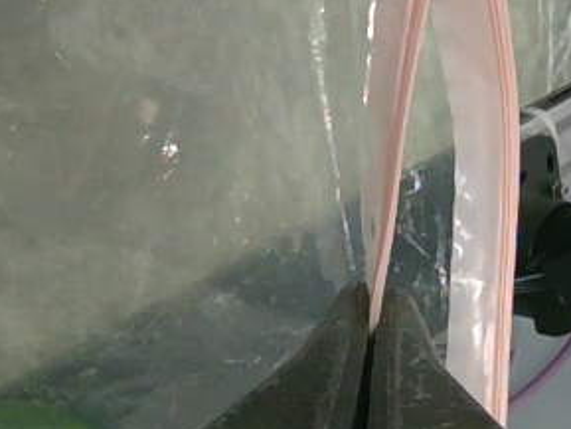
Question: Is the surface at column 145, row 20 further away from the camera than the surface at column 542, row 420?
Answer: No.

Question: What's the distance to the surface at column 180, row 8 from the camera position?
Answer: The surface at column 180, row 8 has a depth from the camera of 34.1cm.

Question: What is the depth value of the surface at column 249, row 297?
Answer: The camera is separated from the surface at column 249, row 297 by 37.8cm.

Question: Give me the depth of the surface at column 273, row 95.
Answer: The picture puts the surface at column 273, row 95 at a depth of 37.5cm.

